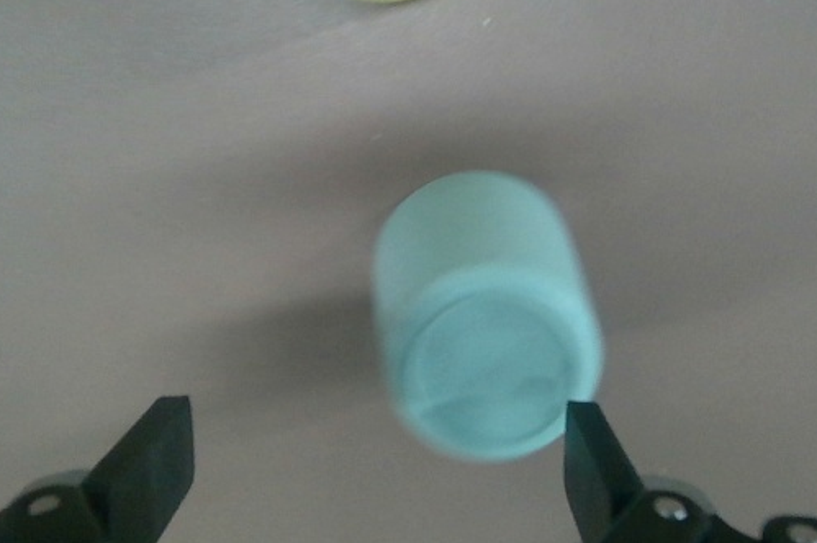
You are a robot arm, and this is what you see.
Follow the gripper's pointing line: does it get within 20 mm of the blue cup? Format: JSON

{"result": false}

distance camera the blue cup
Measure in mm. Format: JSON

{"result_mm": 164}

